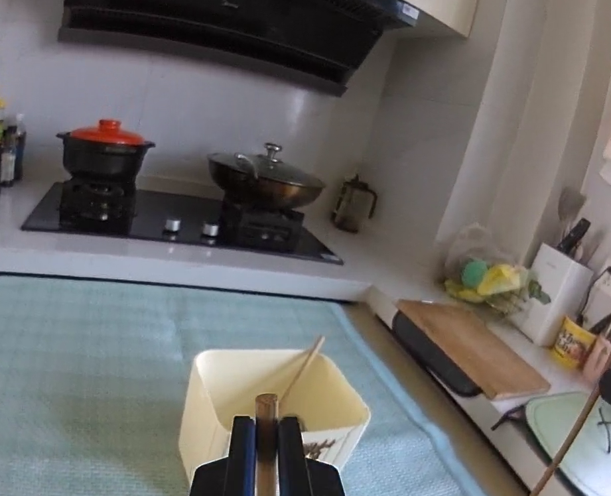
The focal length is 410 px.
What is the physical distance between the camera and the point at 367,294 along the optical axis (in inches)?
37.06

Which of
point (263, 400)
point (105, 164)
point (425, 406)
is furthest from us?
point (105, 164)

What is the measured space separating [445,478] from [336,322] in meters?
0.40

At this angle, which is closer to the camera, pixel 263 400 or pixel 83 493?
pixel 263 400

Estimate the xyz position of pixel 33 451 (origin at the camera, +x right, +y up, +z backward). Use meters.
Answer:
(-0.283, -0.202, -0.319)

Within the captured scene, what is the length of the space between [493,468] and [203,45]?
120.0 centimetres

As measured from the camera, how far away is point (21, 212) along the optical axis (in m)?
0.76

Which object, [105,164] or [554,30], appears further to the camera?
[554,30]

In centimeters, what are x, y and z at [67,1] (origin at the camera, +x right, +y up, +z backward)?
(-57.5, 68.2, -79.5)

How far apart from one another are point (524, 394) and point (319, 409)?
0.43 meters

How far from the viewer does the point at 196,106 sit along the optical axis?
118.4 centimetres

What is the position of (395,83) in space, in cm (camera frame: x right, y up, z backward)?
(31.6, 58.0, -132.7)

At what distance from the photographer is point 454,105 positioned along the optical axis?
1.07 metres

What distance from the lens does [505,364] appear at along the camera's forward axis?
708mm

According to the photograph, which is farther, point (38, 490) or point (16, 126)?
point (16, 126)

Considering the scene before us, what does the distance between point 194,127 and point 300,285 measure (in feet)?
2.16

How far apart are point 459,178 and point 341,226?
470 millimetres

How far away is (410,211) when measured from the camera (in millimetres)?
1195

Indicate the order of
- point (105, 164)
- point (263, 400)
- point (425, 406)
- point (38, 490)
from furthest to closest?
point (105, 164), point (425, 406), point (38, 490), point (263, 400)

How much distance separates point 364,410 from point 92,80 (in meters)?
1.15

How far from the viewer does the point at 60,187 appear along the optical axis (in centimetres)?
98.6

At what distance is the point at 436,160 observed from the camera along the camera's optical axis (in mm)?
1119

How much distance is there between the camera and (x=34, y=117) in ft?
3.21
